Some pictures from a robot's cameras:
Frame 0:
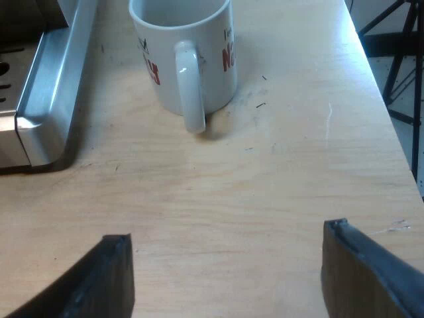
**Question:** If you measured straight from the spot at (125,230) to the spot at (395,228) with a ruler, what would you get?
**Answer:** approximately 196 millimetres

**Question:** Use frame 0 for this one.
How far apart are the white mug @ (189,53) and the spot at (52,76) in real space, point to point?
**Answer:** approximately 126 millimetres

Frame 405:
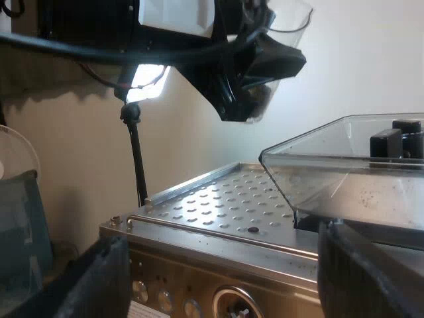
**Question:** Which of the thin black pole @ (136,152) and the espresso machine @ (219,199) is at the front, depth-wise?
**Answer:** the espresso machine

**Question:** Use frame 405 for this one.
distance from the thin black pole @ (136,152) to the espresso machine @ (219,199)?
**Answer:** approximately 758 millimetres

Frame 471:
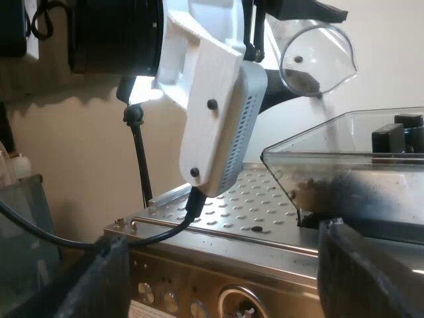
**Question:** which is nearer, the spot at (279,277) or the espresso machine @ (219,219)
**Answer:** the spot at (279,277)

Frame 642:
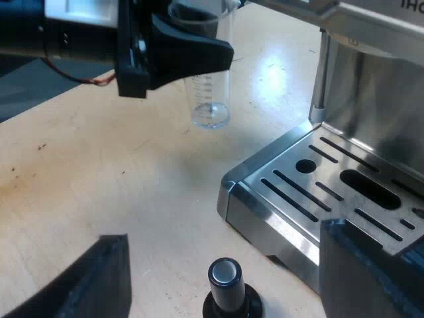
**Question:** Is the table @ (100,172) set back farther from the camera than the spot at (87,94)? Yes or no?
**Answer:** no

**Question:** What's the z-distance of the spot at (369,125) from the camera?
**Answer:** approximately 369 millimetres

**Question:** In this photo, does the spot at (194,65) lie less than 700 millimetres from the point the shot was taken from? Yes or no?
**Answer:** yes

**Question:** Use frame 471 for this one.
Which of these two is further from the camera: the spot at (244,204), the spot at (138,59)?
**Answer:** the spot at (244,204)

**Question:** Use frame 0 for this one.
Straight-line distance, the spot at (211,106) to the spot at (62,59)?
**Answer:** approximately 136 millimetres

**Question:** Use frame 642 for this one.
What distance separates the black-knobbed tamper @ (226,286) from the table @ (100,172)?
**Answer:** approximately 259 millimetres

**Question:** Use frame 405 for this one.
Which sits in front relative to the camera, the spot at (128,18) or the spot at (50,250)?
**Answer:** the spot at (128,18)

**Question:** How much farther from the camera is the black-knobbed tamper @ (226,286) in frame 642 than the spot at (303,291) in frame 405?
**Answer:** 61 millimetres

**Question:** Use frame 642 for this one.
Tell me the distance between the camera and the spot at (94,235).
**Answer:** approximately 419 millimetres

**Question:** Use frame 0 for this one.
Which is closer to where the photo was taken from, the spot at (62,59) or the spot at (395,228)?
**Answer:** the spot at (395,228)

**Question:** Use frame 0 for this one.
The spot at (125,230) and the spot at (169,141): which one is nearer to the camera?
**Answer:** the spot at (125,230)

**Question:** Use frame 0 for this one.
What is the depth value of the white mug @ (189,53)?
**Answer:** approximately 296 millimetres

